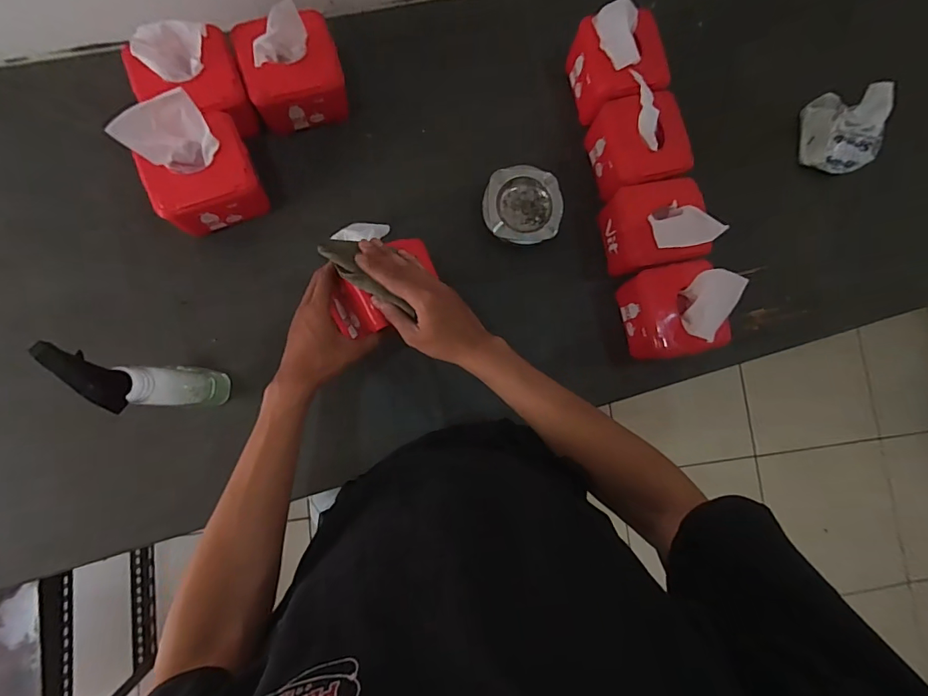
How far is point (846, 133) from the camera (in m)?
0.699
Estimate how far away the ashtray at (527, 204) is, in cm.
69.1
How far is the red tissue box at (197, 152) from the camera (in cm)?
59.1
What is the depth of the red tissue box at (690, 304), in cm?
64.5
